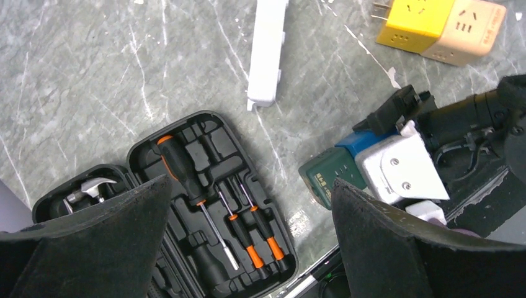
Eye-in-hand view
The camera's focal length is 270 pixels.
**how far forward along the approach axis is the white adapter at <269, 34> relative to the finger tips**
~19.3 cm.

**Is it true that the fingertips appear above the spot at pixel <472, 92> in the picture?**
No.

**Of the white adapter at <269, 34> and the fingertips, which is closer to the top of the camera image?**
The white adapter at <269, 34>.

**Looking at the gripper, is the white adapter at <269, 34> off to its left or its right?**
Right.

